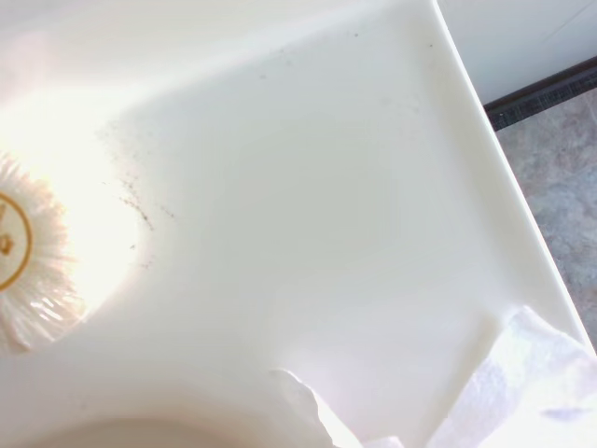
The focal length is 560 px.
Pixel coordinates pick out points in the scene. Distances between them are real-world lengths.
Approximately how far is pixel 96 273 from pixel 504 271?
0.131 metres

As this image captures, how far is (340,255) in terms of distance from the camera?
18.7 centimetres

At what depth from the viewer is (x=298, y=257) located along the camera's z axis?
0.611 feet

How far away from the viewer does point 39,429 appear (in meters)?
0.177

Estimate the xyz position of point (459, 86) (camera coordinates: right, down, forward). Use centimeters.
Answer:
(5.3, -4.9, 19.5)

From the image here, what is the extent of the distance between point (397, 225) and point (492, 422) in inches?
2.81

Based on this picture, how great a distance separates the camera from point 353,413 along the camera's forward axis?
0.184m

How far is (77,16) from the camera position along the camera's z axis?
0.185m

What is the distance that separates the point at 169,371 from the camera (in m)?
0.181

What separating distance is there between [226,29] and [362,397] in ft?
0.428

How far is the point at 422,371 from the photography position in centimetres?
18.7

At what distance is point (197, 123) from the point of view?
18.7 centimetres

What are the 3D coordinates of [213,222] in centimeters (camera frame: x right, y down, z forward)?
(-3.1, -0.2, 18.5)

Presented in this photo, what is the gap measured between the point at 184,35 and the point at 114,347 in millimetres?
105

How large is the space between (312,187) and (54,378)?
10.2cm

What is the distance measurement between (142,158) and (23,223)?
4.6cm

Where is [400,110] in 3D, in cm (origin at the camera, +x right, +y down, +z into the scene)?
(3.2, -4.0, 19.3)

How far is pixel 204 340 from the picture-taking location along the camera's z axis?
182mm
